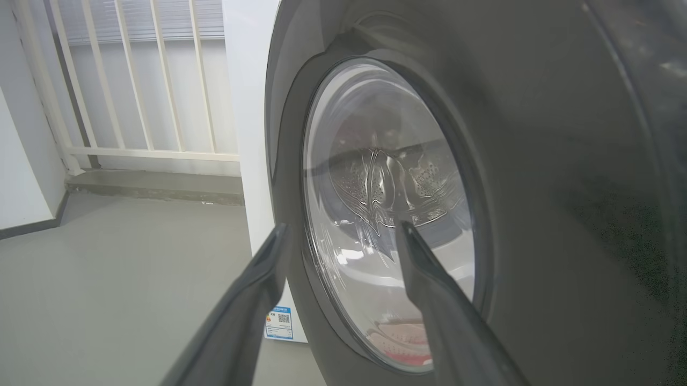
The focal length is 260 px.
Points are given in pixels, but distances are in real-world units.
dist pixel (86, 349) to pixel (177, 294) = 22 centimetres
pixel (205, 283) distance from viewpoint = 79 centimetres
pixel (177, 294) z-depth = 74 centimetres
